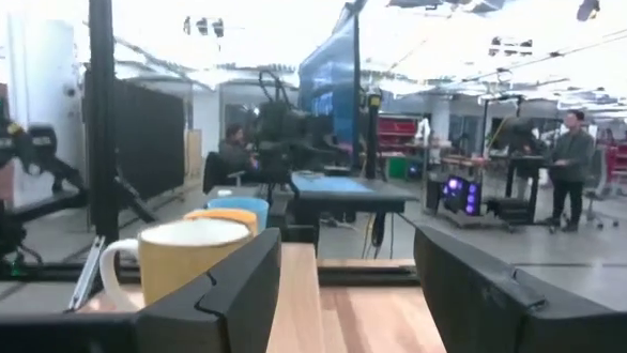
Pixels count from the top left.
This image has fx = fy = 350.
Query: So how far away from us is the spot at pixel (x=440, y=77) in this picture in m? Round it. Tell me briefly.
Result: Close to 5.1 m.
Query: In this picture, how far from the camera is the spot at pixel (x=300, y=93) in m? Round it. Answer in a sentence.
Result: The depth is 1.6 m.
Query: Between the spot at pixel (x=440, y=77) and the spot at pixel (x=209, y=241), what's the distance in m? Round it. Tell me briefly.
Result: Somewhere around 5.4 m.
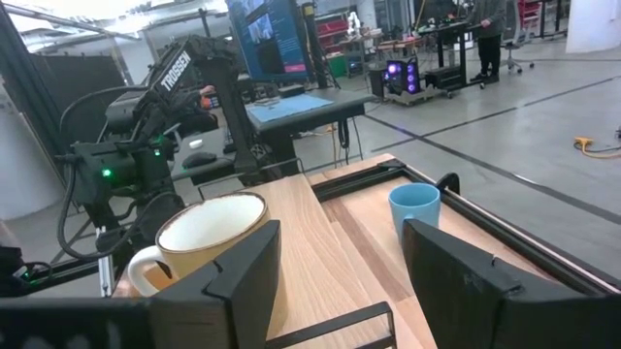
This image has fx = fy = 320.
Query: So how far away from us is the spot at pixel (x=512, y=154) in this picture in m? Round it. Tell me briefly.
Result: Close to 2.7 m.
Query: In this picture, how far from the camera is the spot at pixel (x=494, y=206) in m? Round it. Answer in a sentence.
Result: The depth is 2.1 m.
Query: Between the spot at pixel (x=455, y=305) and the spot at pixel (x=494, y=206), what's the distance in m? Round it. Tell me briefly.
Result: Somewhere around 2.3 m.
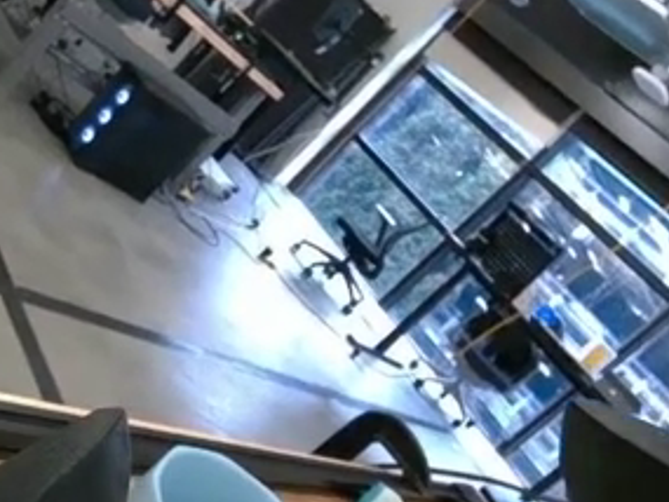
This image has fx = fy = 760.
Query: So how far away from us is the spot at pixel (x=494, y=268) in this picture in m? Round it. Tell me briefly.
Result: Close to 4.7 m.
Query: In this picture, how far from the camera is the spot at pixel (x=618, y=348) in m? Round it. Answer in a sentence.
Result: The depth is 4.9 m.
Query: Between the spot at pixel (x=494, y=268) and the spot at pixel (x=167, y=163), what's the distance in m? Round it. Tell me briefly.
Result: Somewhere around 2.1 m.
